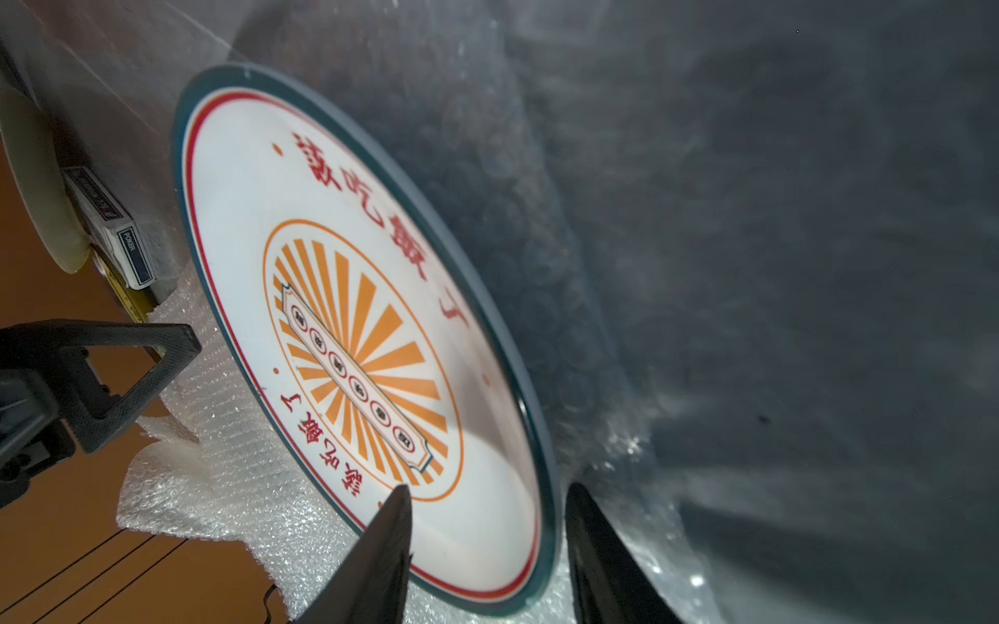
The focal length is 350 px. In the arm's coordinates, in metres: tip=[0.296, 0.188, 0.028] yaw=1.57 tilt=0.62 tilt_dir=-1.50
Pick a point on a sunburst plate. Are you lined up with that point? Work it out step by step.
Sunburst plate: pixel (346, 302)
Spot straight below the gripper: (508, 482)
Error right in the picture ~ -0.069 m
Error up in the picture ~ 0.032 m
Picture right, in the arm's axes = (cos(yaw), sin(yaw)) = (cos(1.57), sin(1.57)) = (0.001, 1.000)
Picture up, in the arm's axes = (-sin(yaw), cos(yaw)) = (-1.000, 0.001)
Move = error right * picture right + error up * picture up = -0.069 * (0.001, 1.000) + 0.032 * (-1.000, 0.001) = (-0.032, -0.069) m
Target = tip + move = (0.296, 0.188) + (-0.032, -0.069) = (0.264, 0.119) m
Distance to move = sqrt((-0.032)**2 + (-0.069)**2) = 0.076 m
Lined up (within 0.02 m)? 0.076 >= 0.02, so no
